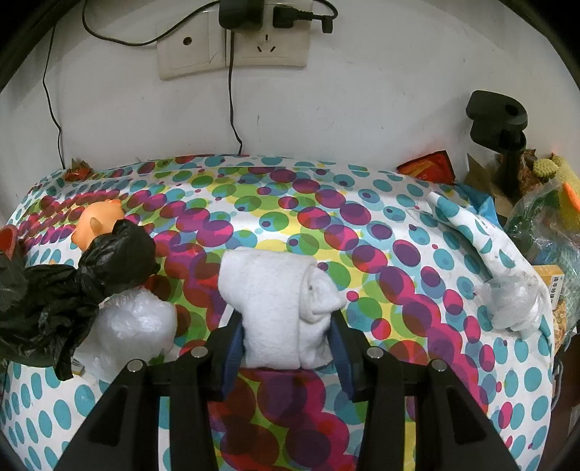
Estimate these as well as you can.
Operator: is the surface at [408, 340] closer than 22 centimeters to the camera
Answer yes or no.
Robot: Yes.
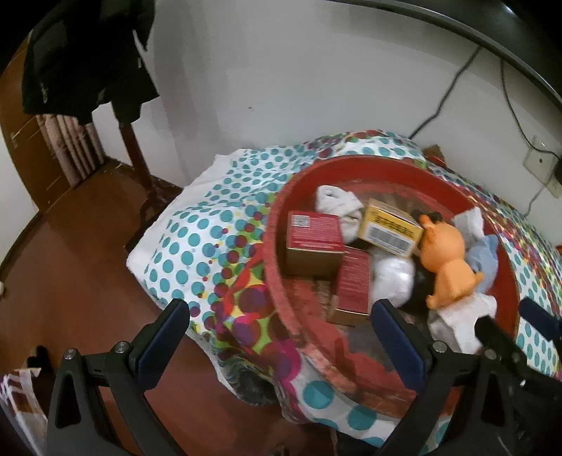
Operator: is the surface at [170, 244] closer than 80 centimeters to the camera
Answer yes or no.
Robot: Yes.
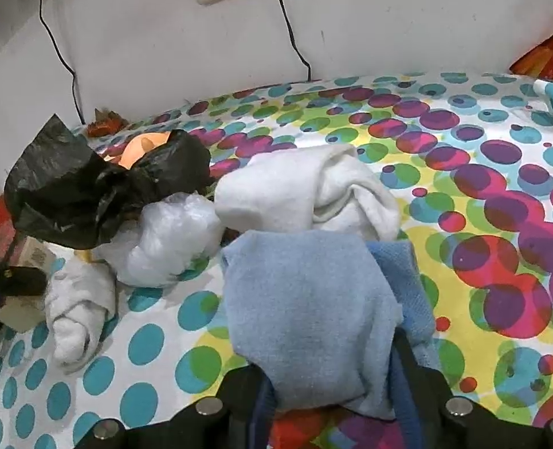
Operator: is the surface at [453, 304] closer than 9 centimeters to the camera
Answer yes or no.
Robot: No.
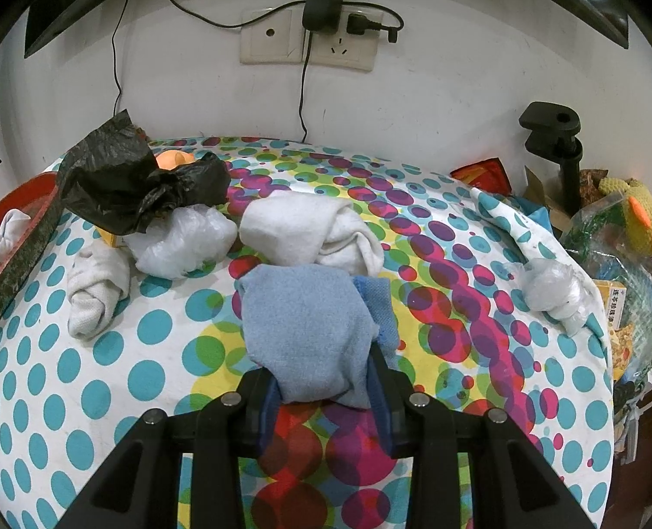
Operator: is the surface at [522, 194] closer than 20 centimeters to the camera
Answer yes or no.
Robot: No.
